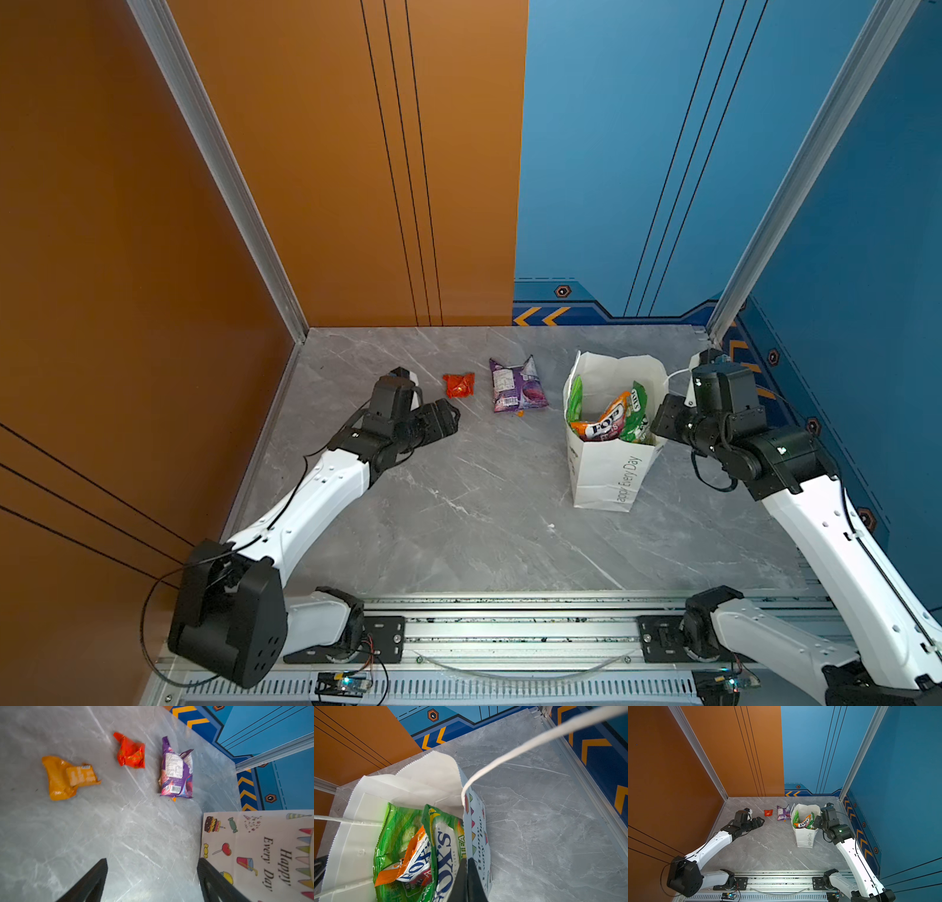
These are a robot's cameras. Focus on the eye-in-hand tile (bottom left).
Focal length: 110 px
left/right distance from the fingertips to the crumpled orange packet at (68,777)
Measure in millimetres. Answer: Left by 143 millimetres.
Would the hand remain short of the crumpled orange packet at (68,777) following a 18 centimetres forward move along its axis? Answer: No.
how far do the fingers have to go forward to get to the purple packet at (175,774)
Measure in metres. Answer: Around 0.232 metres.
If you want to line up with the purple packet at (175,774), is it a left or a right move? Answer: Right.
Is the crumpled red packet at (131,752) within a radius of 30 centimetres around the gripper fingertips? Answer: Yes.
